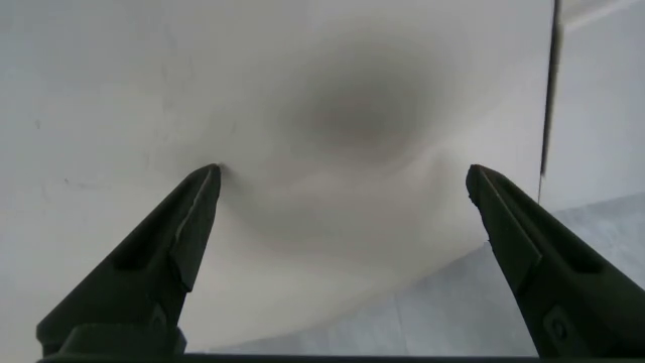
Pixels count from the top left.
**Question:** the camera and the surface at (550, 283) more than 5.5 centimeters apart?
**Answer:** Yes

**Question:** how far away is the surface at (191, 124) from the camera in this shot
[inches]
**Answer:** 4.9 inches

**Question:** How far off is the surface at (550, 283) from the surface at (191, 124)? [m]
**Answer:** 0.123 meters

